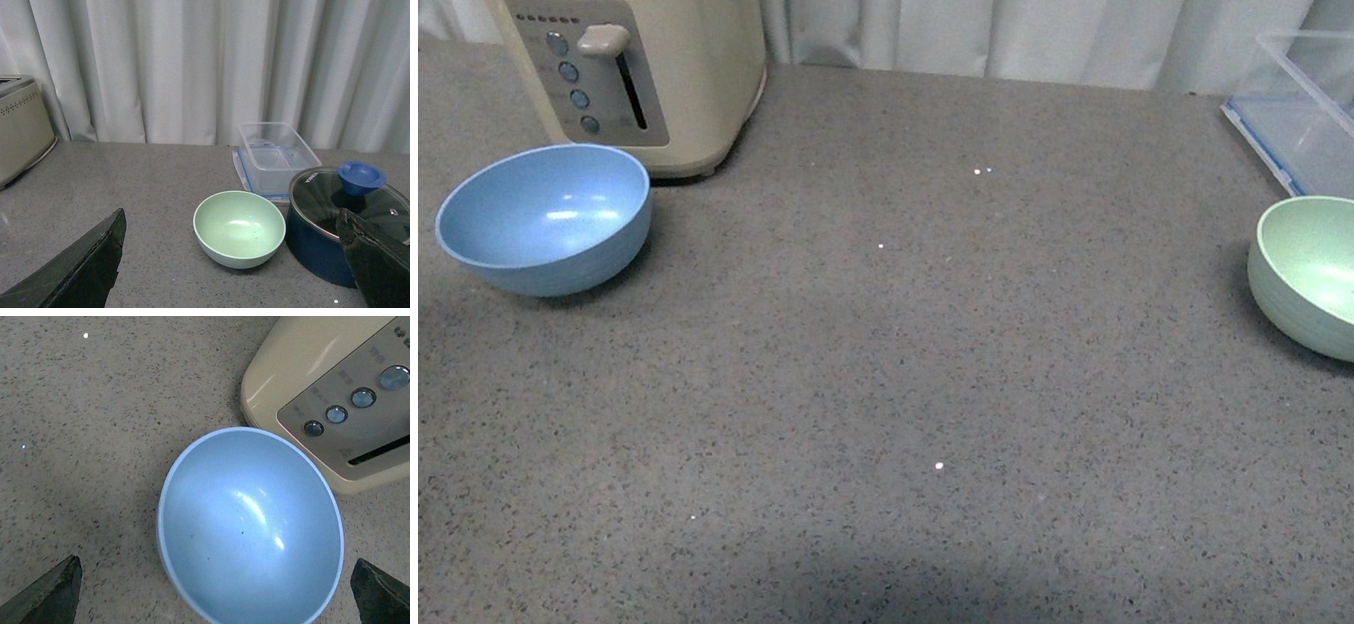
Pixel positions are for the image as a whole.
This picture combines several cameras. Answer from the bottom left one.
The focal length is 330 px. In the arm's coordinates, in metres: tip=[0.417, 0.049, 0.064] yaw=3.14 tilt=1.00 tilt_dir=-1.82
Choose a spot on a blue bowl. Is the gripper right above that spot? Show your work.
Blue bowl: at (252, 531)
Spot straight below the gripper: (121, 614)
Error right in the picture ≈ 0.096 m
Error up in the picture ≈ 0.068 m
Picture right, in the arm's axes = (cos(yaw), sin(yaw)) = (cos(3.14), sin(3.14)) = (-1.000, 0.002)
Picture up, in the arm's axes = (-sin(yaw), cos(yaw)) = (-0.002, -1.000)
Move = error right × picture right + error up × picture up = 0.096 × (-1.000, 0.002) + 0.068 × (-0.002, -1.000) = (-0.096, -0.068) m
New position = tip + move = (0.417, 0.049) + (-0.096, -0.068) = (0.321, -0.019) m
Distance to move = √((-0.096)² + (-0.068)²) = 0.118 m
Lined up (within 0.02 m)? 0.118 ≥ 0.02, so no
